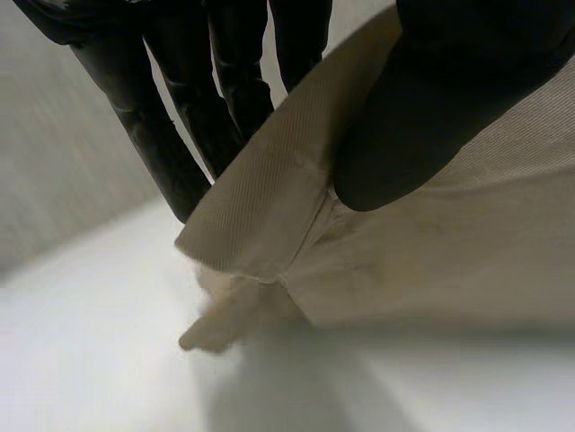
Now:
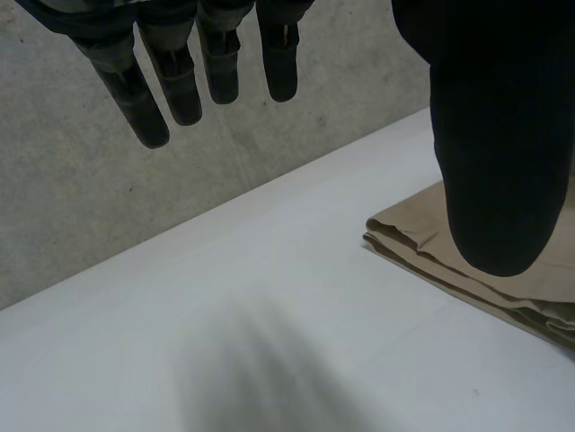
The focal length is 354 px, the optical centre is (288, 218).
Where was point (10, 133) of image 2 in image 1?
[25, 92]
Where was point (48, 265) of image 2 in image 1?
[67, 219]
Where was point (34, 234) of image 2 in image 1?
[53, 190]
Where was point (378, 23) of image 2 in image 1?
out of view
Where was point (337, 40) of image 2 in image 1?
out of view
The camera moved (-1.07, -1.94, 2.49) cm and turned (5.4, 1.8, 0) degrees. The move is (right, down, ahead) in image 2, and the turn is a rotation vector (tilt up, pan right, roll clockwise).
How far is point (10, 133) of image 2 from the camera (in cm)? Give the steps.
Match in image 1: (25, 92)
Lens distortion: small
With the camera's turn undone = (25, 92) rotated by (-5.4, -1.8, 0) degrees = (15, 126)
Parallax in y = 126 − 133 = -7 px, too small to triangulate
Depth by eye ≈ 56.5 cm
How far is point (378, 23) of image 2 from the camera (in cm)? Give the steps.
Match in image 1: out of view, so can't triangulate
Depth by eye ≈ 79.8 cm
